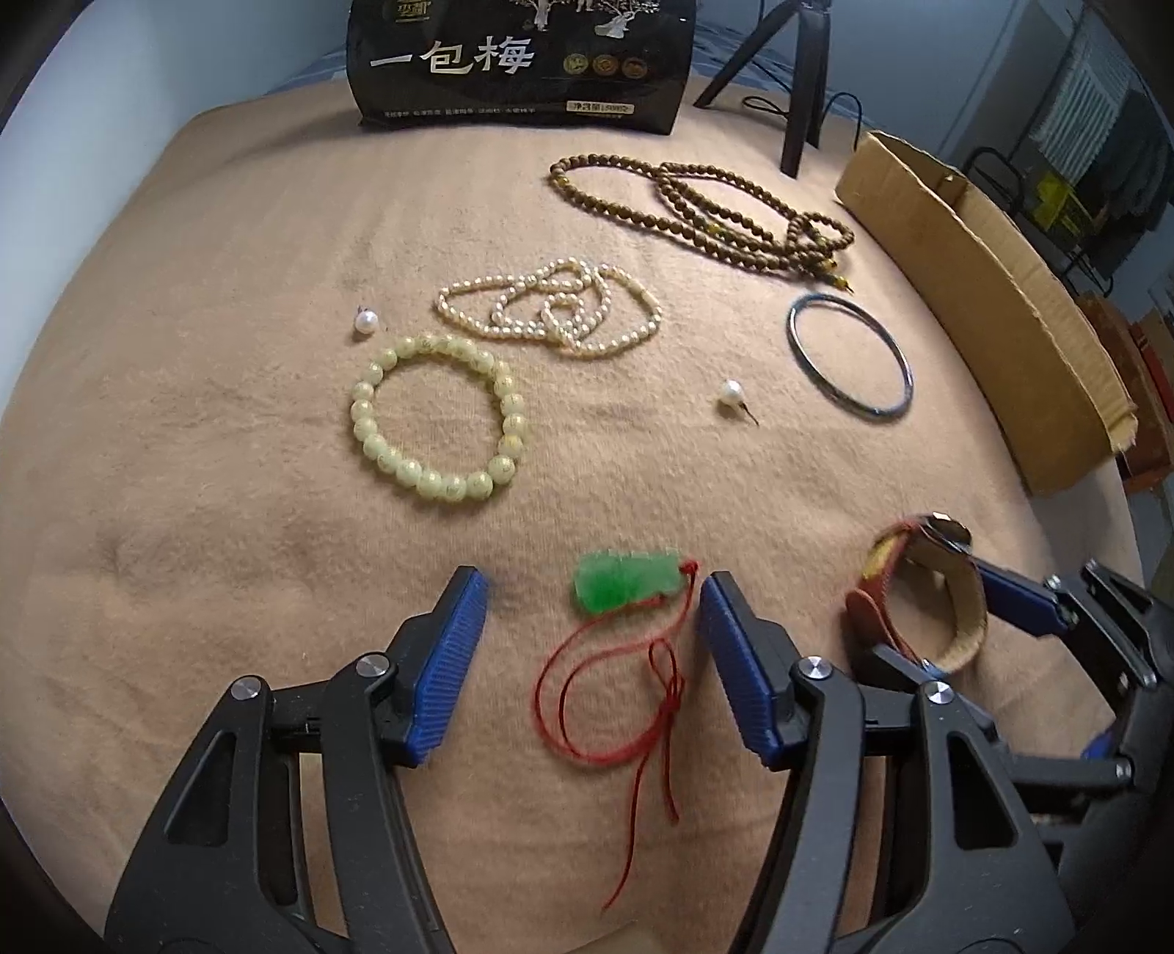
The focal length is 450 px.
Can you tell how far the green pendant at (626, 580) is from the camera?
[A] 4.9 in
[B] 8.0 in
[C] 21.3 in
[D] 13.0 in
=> A
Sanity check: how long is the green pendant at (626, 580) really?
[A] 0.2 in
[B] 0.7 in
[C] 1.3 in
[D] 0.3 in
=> C
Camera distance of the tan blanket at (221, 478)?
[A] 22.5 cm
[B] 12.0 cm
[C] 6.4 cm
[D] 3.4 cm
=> B
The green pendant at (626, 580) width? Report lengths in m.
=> 0.016 m.
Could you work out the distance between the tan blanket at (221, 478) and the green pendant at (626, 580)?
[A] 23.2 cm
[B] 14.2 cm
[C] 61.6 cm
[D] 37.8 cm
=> B
